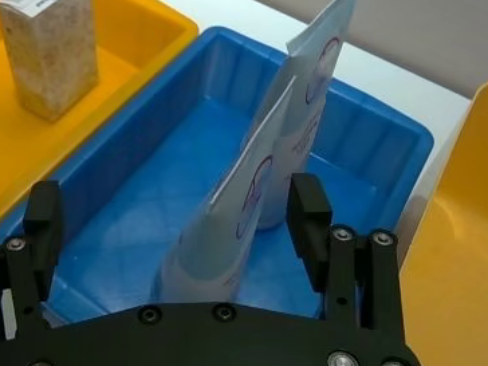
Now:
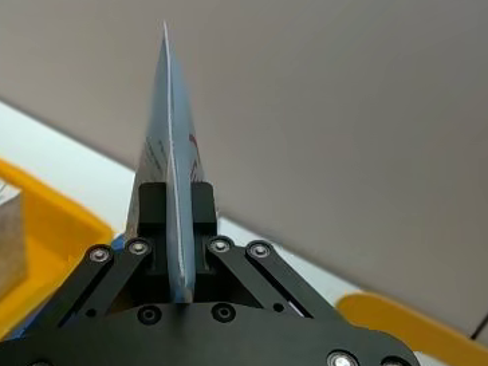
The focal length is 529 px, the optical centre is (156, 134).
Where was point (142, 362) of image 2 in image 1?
on the gripper
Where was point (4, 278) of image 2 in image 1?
[75, 82]
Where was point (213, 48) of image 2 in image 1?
out of view
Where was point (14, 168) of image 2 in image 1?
out of view
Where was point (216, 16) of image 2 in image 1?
out of view
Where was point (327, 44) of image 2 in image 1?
out of view
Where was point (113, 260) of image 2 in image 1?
on the gripper
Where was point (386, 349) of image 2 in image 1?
on the gripper
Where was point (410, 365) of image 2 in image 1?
on the gripper
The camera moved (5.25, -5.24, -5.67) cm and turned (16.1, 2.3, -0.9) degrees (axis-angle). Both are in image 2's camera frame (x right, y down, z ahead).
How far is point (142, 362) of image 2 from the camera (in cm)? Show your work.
In image 1: it moves with the camera, so can't triangulate
Estimated depth ≈ 10.8 cm
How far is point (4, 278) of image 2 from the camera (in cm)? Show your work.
In image 1: (75, 82)
Lens distortion: small
Corrected for the turn = (75, 82) rotated by (-16.1, -2.3, 0.9) degrees = (52, 231)
Parallax in x = 52 - 4 = 48 px
Pixels from centre = 52 - 156 = -104 px
Depth = (focal length × move right - pixels from centre × move ahead) / parallax = (529 × 5.25 - (-104) × (-5.67)) / 48 = (2777.25 - 589.68) / 48 = 2187.57 / 48 = 45.6 cm
